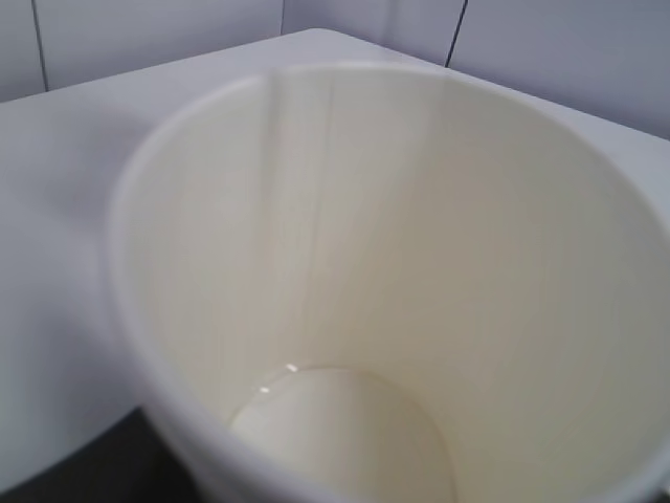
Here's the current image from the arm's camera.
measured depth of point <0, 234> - 23.9 centimetres
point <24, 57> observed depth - 35.1 centimetres
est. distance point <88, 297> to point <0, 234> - 6.2 centimetres
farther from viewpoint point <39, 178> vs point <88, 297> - point <39, 178>
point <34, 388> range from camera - 17.8 centimetres
